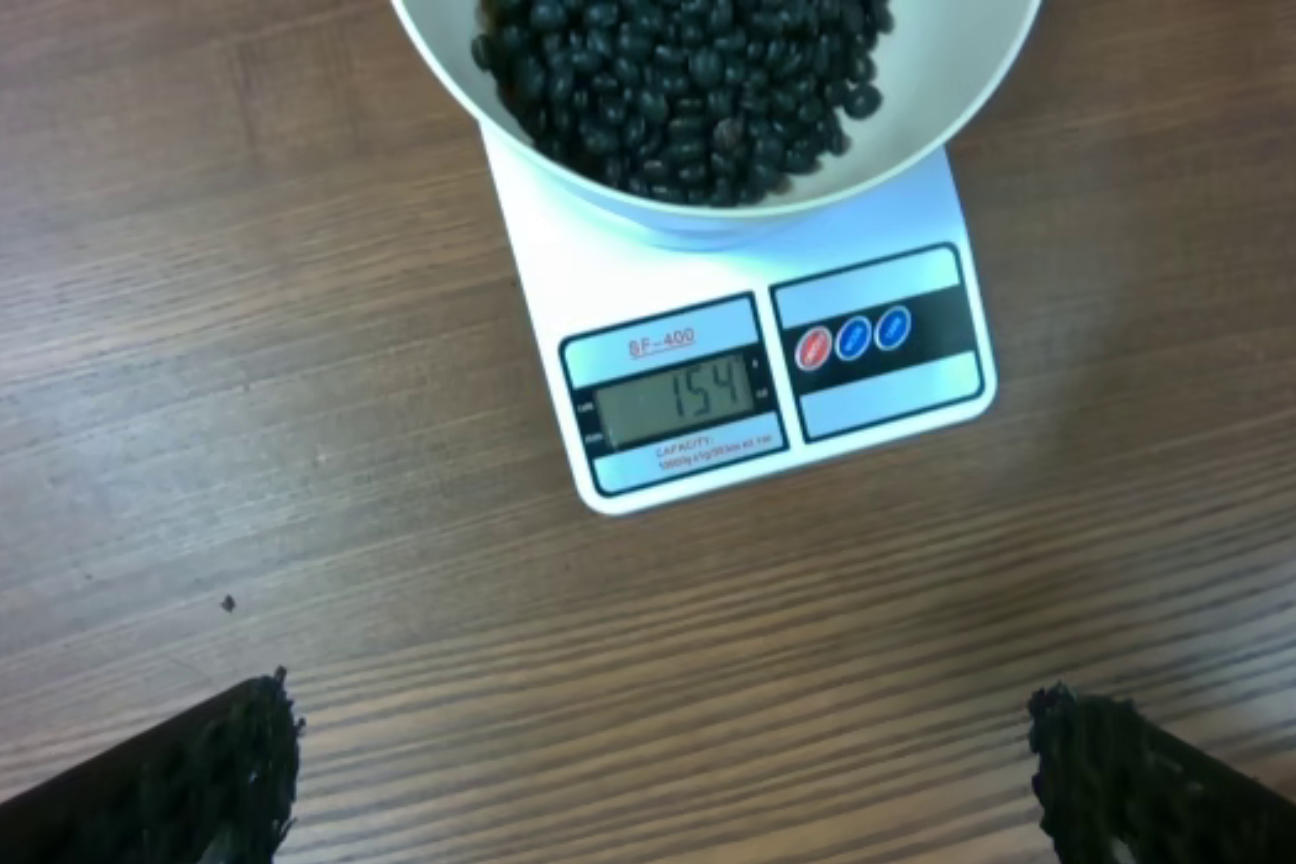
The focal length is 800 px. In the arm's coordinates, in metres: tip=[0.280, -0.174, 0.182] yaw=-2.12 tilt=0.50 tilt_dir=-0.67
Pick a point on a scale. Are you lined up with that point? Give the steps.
Scale: at (551, 272)
Going straight down, the gripper lands at: (648, 561)
Offset right in the image ≈ -0.033 m
Offset up in the image ≈ 0.097 m
Image right, in the arm's axes = (cos(yaw), sin(yaw)) = (cos(-2.12), sin(-2.12)) = (-0.522, -0.853)
Image up, in the arm's axes = (-sin(yaw), cos(yaw)) = (0.853, -0.522)
Move = offset right * image right + offset up * image up = -0.033 * (-0.522, -0.853) + 0.097 * (0.853, -0.522) = (0.100, -0.022) m
New position = tip + move = (0.280, -0.174) + (0.100, -0.022) = (0.380, -0.196) m
Distance to move = sqrt(0.100^2 + (-0.022)^2) = 0.102 m
Lined up (within 0.02 m)? 0.102 >= 0.02, so no
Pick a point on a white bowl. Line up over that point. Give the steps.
White bowl: at (959, 112)
Going straight down, the gripper lands at: (648, 561)
Offset right in the image ≈ 0.072 m
Offset up in the image ≈ 0.119 m
Image right, in the arm's axes = (cos(yaw), sin(yaw)) = (cos(-2.12), sin(-2.12)) = (-0.522, -0.853)
Image up, in the arm's axes = (-sin(yaw), cos(yaw)) = (0.853, -0.522)
Move = offset right * image right + offset up * image up = 0.072 * (-0.522, -0.853) + 0.119 * (0.853, -0.522) = (0.064, -0.124) m
New position = tip + move = (0.280, -0.174) + (0.064, -0.124) = (0.344, -0.298) m
Distance to move = sqrt(0.064^2 + (-0.124)^2) = 0.140 m
Lined up before moving (within 0.02 m)? 0.140 >= 0.02, so no
